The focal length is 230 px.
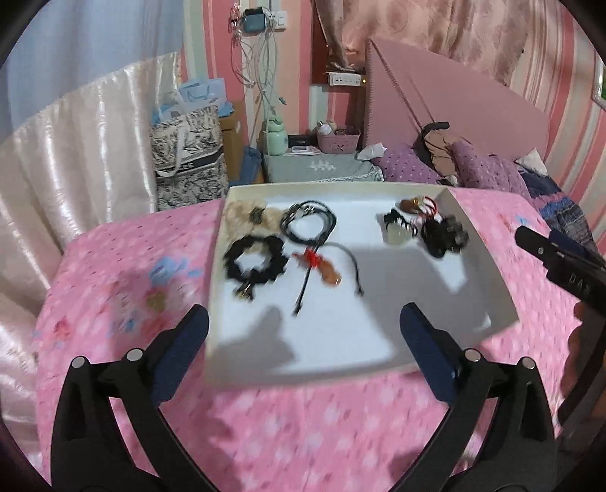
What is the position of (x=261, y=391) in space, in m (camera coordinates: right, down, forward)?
(-0.035, 0.128, 0.169)

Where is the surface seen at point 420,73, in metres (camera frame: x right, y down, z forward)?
(0.545, -0.771, 0.766)

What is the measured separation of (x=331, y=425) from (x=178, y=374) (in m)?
0.148

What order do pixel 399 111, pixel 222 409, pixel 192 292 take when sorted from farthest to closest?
pixel 399 111 → pixel 192 292 → pixel 222 409

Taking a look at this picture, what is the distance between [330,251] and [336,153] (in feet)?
2.828

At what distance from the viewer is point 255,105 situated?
2.945ft

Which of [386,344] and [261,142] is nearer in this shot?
[386,344]

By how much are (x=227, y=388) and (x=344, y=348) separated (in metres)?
0.111

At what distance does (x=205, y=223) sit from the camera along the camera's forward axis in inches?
11.16

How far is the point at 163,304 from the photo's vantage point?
0.683 ft

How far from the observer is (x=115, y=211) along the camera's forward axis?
0.425m

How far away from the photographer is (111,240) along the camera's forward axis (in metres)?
0.266

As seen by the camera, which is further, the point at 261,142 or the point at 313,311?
the point at 261,142

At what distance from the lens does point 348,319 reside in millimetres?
214

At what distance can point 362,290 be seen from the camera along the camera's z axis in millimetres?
235

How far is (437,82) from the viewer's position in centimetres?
79.3

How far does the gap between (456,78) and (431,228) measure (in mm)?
1142

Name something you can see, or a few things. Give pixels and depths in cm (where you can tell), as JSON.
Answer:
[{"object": "black scrunchie", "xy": [253, 260], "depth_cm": 25.6}, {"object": "cream curtain", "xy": [75, 150]}, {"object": "pink cloth", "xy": [303, 424], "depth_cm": 15.1}, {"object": "shallow white tray", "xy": [484, 273], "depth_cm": 23.3}, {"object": "bedside stand", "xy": [318, 167], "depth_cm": 93.5}, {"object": "coiled black cord", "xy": [308, 222]}]
